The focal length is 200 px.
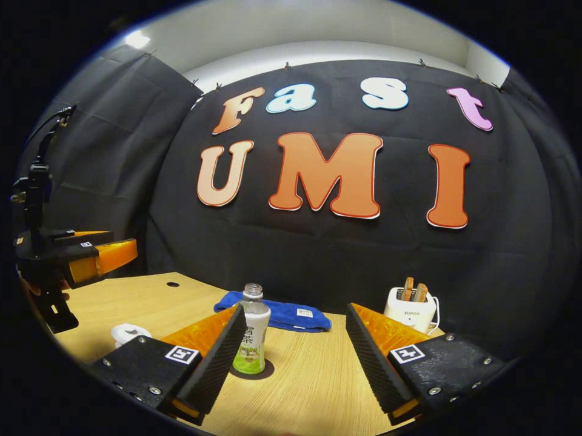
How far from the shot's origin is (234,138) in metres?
0.780

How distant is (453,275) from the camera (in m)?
0.385

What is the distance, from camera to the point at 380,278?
483mm

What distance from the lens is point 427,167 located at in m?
0.445

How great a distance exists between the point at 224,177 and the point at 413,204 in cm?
68.4

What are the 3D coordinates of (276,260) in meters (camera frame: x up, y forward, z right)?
(-0.153, 0.603, -0.047)

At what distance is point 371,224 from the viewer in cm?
50.0

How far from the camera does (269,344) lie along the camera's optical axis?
1.183 feet

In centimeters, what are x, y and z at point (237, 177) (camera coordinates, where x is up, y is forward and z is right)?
(17.7, 71.0, -20.4)

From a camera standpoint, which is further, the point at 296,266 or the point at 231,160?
the point at 231,160

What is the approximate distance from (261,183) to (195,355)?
635 mm

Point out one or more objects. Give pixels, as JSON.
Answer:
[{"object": "dark coaster", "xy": [262, 370]}, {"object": "teacup lid", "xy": [130, 333]}, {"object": "water bottle", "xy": [251, 330]}, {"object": "table", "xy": [305, 387]}]

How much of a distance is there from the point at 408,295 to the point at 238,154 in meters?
0.784

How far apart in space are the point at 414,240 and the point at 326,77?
0.865 metres

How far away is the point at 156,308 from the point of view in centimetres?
40.5

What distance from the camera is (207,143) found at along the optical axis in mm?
860

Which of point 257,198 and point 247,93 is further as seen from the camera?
point 247,93

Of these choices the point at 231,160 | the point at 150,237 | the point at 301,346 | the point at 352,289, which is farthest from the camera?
the point at 150,237
